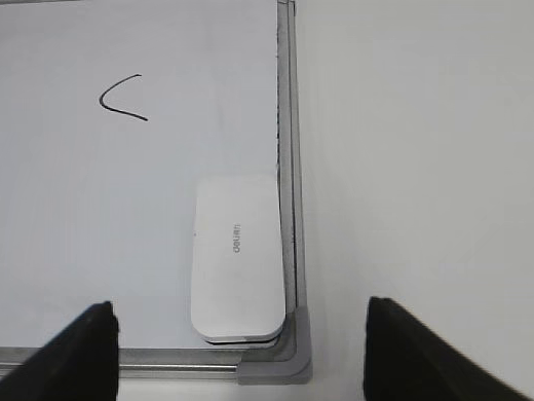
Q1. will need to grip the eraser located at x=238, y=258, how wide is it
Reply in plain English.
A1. To grasp the eraser located at x=238, y=258, the gripper must open about 6.2 cm.

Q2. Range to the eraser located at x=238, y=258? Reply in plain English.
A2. The camera sees the eraser located at x=238, y=258 at a depth of 35.3 cm.

